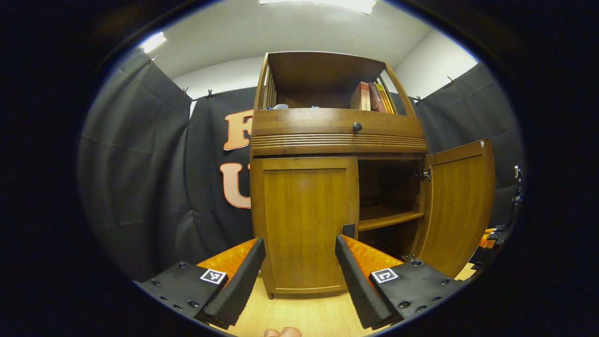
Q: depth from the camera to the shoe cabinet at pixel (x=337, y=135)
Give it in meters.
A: around 0.394m
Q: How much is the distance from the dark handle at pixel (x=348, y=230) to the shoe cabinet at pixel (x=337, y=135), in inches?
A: around 11.6in
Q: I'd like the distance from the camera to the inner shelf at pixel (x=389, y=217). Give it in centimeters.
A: around 42.8cm
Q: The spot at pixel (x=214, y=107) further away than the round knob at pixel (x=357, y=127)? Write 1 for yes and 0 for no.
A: 1
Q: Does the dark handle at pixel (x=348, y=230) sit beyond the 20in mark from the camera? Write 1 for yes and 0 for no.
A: 0
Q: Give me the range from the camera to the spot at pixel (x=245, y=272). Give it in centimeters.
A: around 8.2cm
